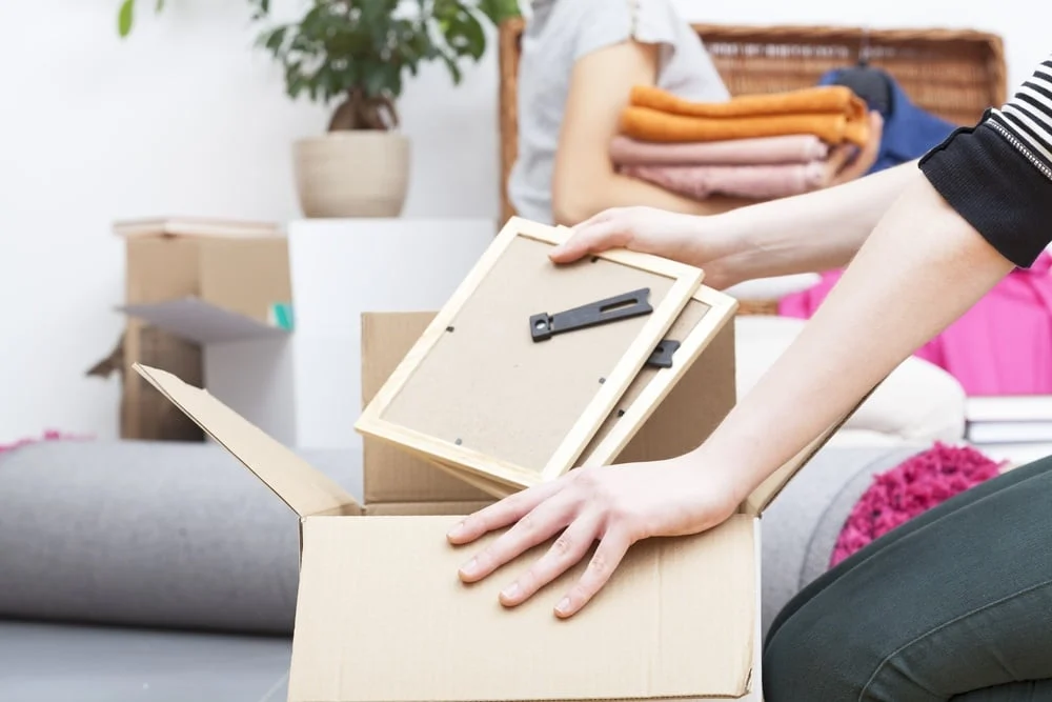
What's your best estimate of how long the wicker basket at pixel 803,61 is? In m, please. approx. 0.81 m
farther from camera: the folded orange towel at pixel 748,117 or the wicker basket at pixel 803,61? the wicker basket
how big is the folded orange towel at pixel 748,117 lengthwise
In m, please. approx. 0.31 m
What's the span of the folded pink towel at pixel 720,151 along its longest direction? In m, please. approx. 0.28 m
